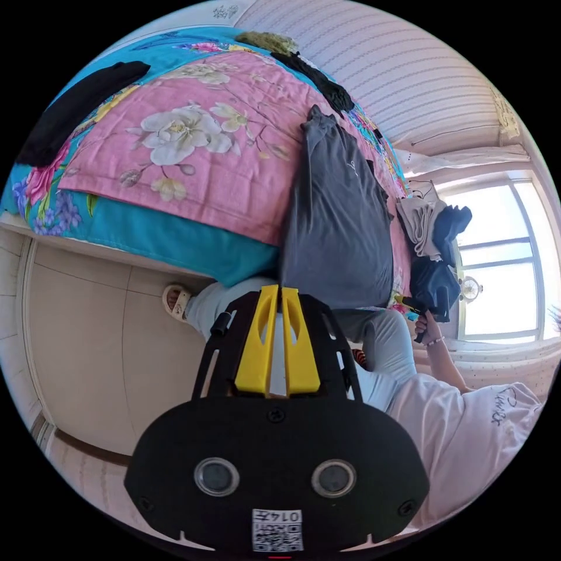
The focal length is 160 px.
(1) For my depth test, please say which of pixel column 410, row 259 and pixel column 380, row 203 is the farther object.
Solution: Farther: pixel column 410, row 259
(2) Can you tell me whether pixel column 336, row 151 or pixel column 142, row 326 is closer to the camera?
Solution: Pixel column 336, row 151 sits closer.
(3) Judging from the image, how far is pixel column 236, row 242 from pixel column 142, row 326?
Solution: My estimate is 575 millimeters.
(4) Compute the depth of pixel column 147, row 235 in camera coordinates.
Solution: It's 160 millimeters away.
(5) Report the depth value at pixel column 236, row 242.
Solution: That's 211 millimeters.
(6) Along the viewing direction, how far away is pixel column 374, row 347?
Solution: Its depth is about 494 millimeters.
